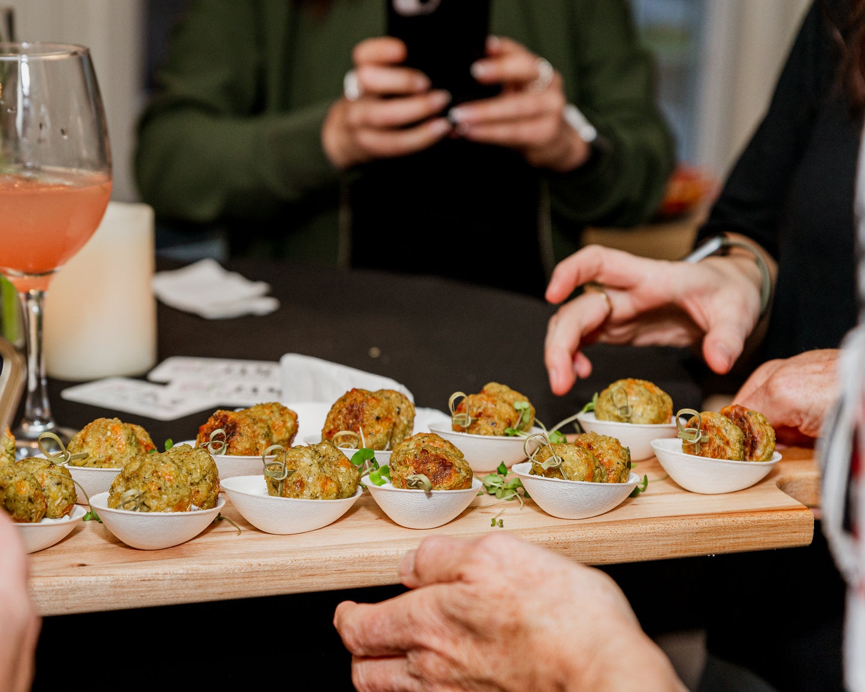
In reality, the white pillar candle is eighty-nine millimetres wide.
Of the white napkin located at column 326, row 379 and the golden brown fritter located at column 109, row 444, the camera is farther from the white napkin.
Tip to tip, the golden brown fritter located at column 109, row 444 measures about fifty-two millimetres.
